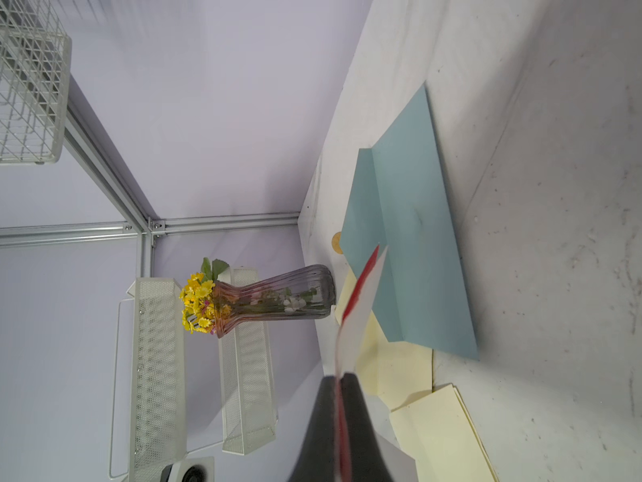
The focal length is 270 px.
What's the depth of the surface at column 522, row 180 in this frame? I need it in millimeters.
162 mm

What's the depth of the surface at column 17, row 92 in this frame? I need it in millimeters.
323 mm

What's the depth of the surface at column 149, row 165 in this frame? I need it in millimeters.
534 mm

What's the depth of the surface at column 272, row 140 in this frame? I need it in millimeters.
522 mm

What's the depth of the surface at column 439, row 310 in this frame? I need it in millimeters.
240 mm

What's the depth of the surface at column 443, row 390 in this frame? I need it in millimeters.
249 mm

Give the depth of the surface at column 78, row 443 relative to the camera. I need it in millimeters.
565 mm

